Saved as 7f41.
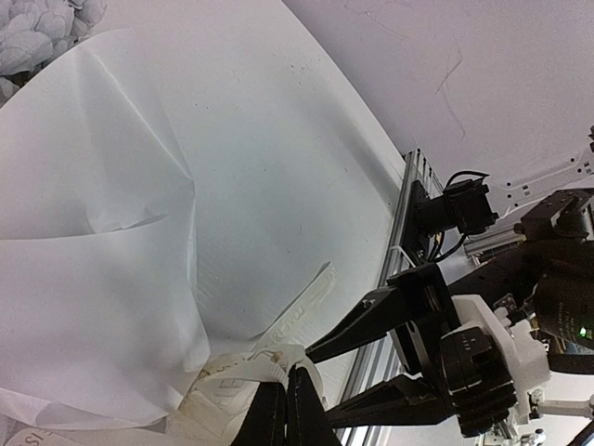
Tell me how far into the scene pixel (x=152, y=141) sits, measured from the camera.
Around 0.157 m.
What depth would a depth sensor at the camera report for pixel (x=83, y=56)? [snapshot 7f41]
Around 0.114 m.
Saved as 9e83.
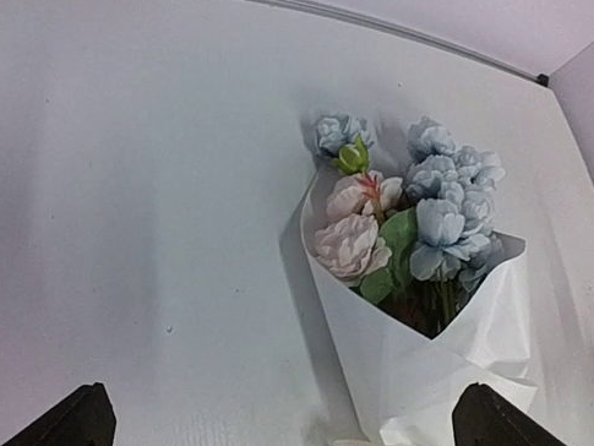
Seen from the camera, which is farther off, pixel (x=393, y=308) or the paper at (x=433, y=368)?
Pixel (x=393, y=308).
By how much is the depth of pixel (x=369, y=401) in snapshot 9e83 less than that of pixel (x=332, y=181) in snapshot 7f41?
0.143 m.
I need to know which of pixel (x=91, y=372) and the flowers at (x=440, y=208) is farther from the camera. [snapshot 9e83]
The flowers at (x=440, y=208).
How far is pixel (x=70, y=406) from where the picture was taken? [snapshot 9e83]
Around 0.078 m.
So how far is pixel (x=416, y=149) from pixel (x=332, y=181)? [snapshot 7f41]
Around 0.339 m.
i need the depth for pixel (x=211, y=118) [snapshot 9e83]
Around 0.372 m.
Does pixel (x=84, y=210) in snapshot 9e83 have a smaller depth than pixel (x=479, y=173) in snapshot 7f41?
Yes.
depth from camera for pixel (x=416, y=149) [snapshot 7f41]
Around 0.649 m.
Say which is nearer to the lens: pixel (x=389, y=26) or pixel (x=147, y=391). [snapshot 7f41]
Pixel (x=147, y=391).
